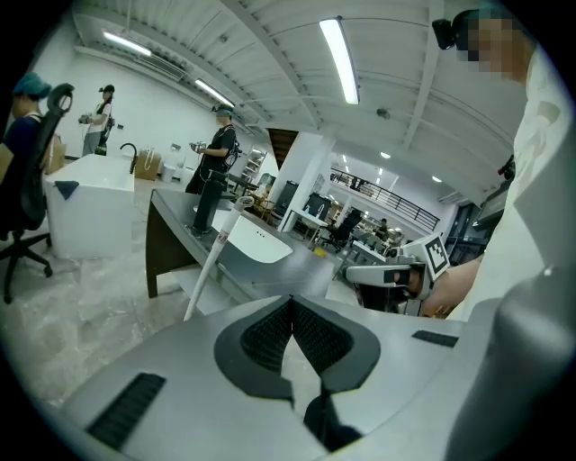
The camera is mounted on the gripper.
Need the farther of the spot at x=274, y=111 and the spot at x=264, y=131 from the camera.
The spot at x=264, y=131.

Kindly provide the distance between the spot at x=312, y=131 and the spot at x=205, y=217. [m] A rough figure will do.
3.5 metres.

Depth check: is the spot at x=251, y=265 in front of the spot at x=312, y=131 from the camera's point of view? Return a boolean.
True

